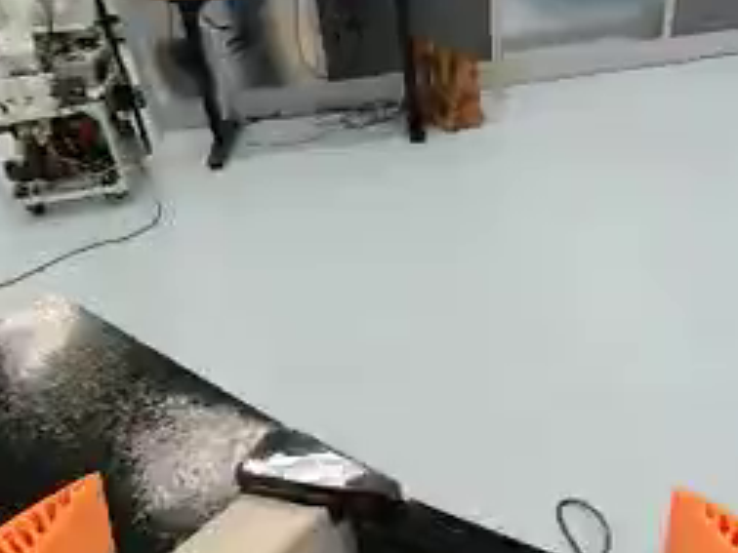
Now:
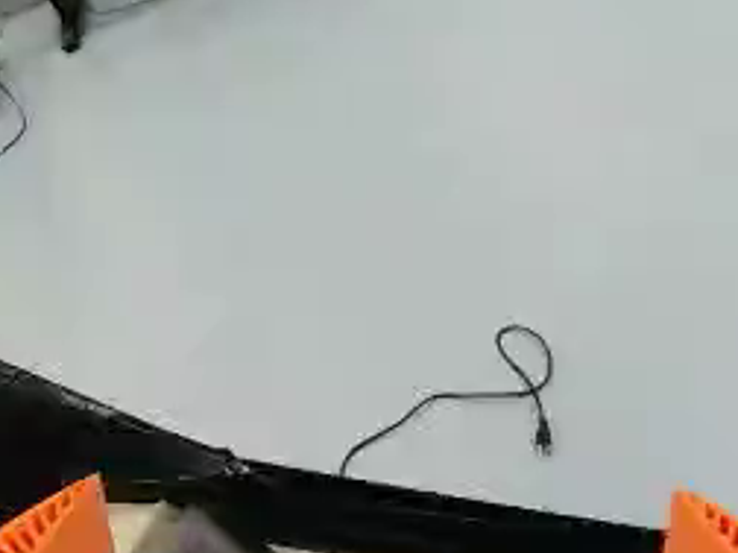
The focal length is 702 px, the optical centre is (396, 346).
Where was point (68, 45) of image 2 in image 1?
[213, 163]
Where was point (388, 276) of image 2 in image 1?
[459, 424]
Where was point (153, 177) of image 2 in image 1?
[261, 287]
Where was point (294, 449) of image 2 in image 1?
out of view
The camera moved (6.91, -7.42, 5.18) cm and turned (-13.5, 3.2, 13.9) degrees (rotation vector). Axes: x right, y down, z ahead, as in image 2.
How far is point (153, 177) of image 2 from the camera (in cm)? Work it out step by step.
Same point in image 1: (261, 287)
Lens distortion: small
Corrected for the turn = (261, 287) rotated by (13.5, -3.2, -13.9) degrees = (182, 156)
Disparity in x = 182 - 153 = 29 px
Pixels from centre = 182 - 396 = -214 px
Depth = (focal length · move right - pixels from centre · move ahead) / disparity = (702 · 6.91 - (-214) · 5.18) / 29 = (4850.82 - (-1108.52)) / 29 = 5959.34 / 29 = 205.5 cm
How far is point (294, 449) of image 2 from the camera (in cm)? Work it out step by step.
Same point in image 1: out of view, so can't triangulate
Estimated depth ≈ 136.5 cm
